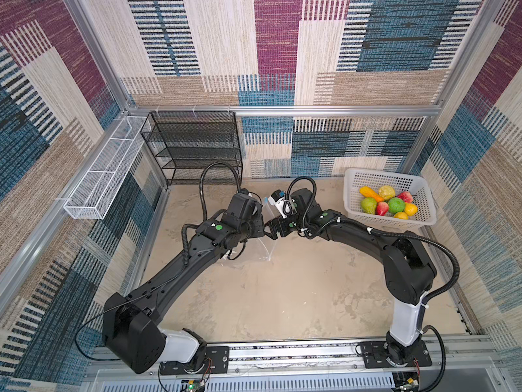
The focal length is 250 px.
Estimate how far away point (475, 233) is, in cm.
81.8
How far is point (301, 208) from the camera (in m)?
0.73
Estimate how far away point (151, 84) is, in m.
0.89
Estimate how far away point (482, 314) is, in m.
0.80
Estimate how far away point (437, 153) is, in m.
1.00
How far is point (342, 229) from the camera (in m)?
0.62
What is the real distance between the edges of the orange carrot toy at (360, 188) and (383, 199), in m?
0.11
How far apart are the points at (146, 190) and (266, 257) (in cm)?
67.8
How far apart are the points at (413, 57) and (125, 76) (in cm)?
98.8
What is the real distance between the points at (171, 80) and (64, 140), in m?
0.39
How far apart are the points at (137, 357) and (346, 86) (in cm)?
98.0
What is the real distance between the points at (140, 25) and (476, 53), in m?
1.06
